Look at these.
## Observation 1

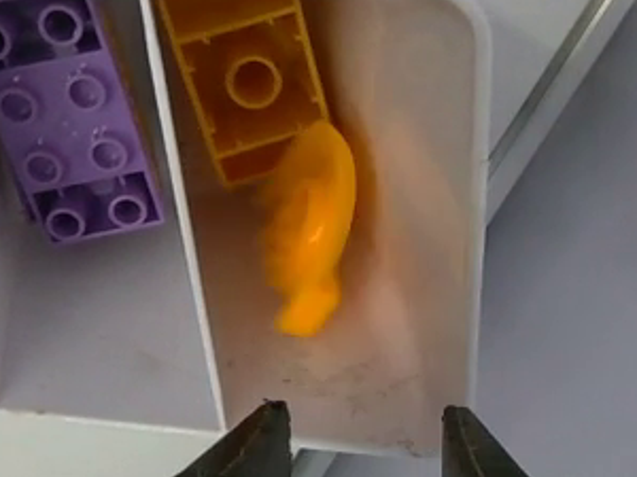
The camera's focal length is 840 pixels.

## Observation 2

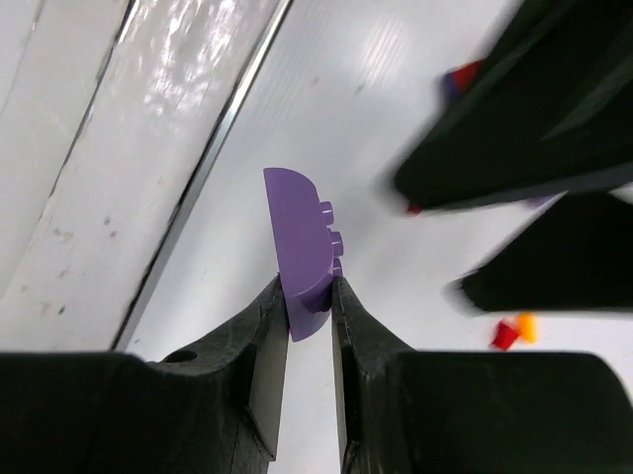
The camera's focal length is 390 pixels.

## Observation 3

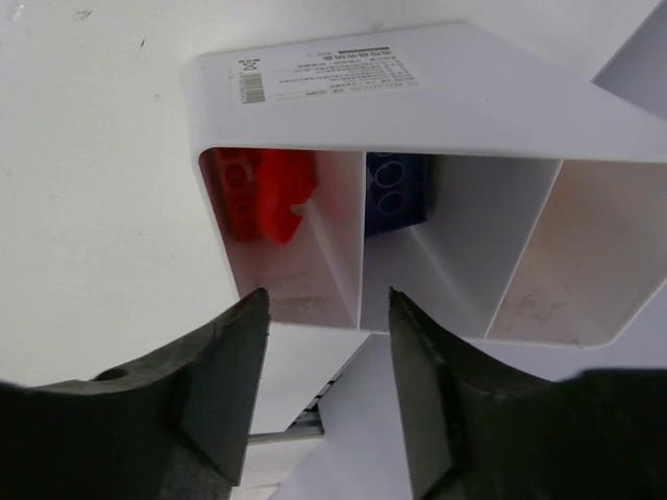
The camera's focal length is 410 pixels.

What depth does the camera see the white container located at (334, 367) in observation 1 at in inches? Depth: 7.6 inches.
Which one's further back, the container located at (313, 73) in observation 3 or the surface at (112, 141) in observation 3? Looks like the surface at (112, 141) in observation 3.
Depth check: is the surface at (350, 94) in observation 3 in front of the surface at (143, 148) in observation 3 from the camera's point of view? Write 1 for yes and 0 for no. 1
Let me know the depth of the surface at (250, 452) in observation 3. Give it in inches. Roughly 17.8 inches from the viewpoint.
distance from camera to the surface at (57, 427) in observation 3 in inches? Depth: 1.8 inches.
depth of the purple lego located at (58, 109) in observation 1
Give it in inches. Somewhere near 8.1 inches.
